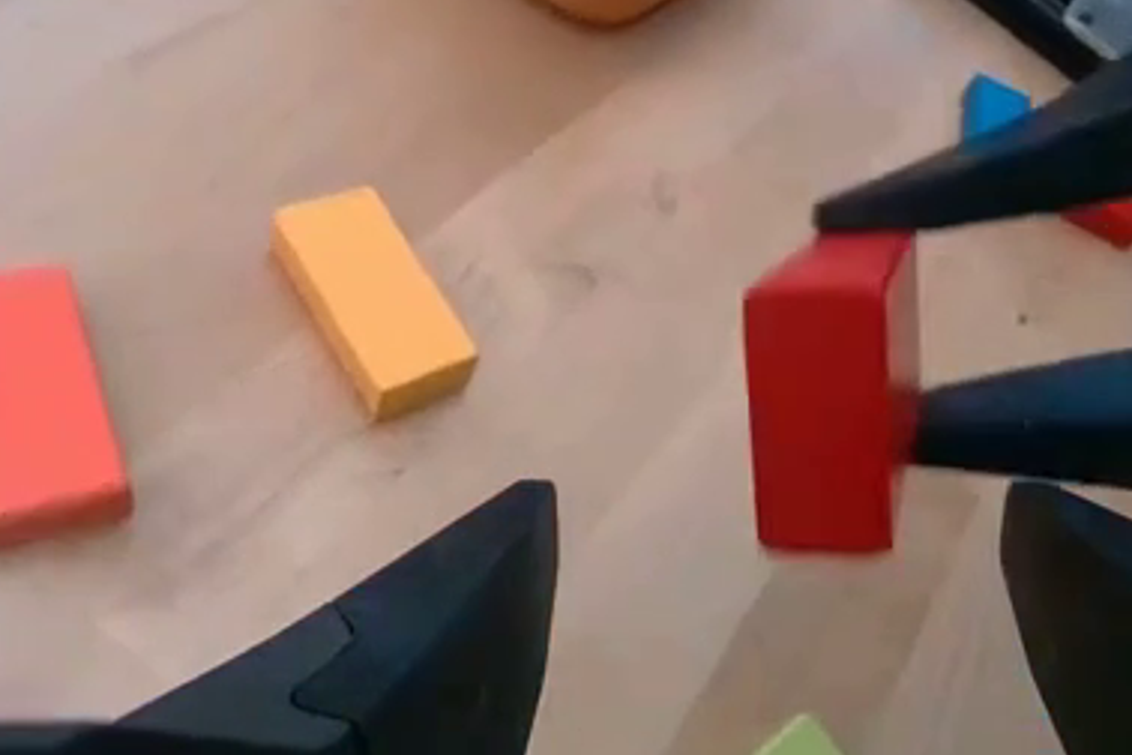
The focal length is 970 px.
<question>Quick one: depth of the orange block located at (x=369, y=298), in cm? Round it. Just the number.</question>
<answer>25</answer>
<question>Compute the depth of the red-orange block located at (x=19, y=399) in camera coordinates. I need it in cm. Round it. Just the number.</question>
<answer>20</answer>
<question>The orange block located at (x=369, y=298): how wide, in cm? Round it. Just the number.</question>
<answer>3</answer>
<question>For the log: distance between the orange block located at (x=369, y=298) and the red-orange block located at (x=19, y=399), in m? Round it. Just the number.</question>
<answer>0.08</answer>
